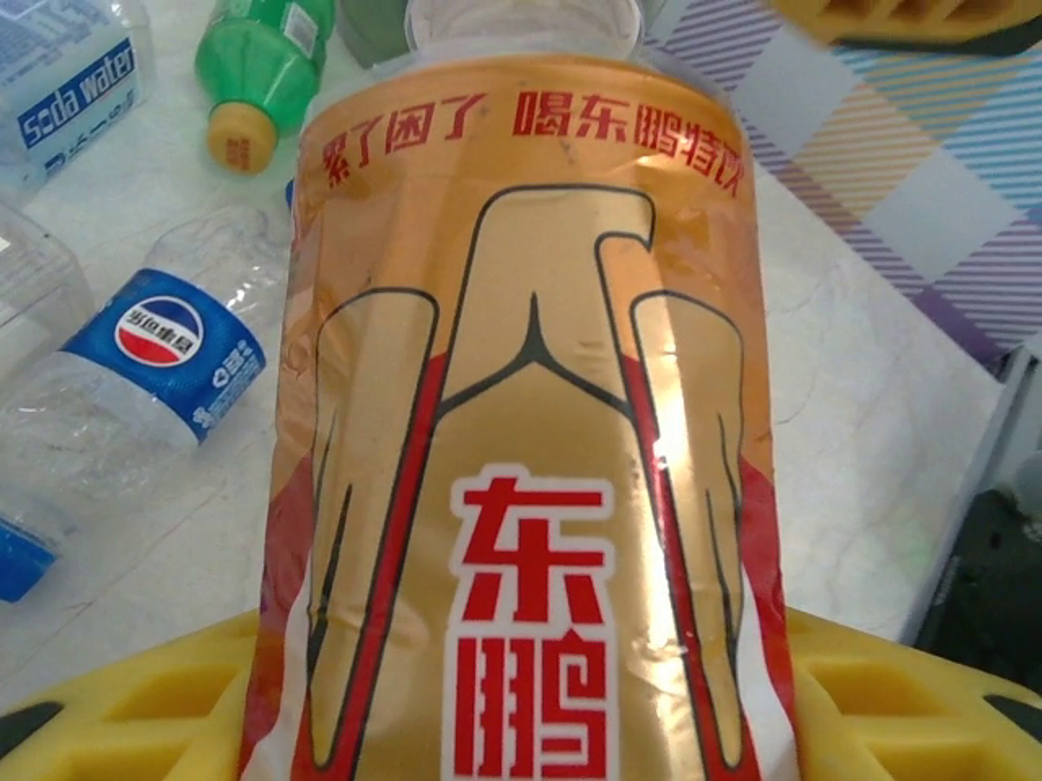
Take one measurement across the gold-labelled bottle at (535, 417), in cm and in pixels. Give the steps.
True size ≈ 4.7 cm
Edges: (277, 417), (769, 417)
Size in pixels = 769 - 277 = 492 px
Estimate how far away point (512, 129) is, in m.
0.056
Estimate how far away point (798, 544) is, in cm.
34.6
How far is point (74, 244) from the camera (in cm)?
28.4
